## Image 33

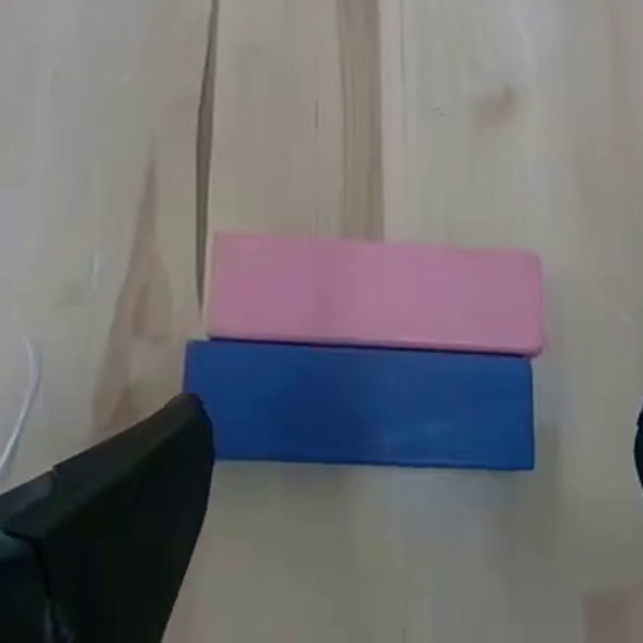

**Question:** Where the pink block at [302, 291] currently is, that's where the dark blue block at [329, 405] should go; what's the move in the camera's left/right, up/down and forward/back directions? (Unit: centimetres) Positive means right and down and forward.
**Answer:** (-0.6, -2.4, 0.5)

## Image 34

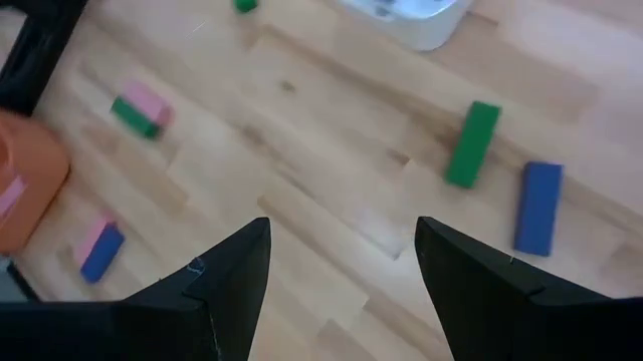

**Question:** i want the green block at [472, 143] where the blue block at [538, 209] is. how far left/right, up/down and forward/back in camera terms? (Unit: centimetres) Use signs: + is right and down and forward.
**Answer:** (4.4, 5.4, -2.0)

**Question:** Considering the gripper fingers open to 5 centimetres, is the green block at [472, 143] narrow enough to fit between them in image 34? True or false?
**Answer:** true

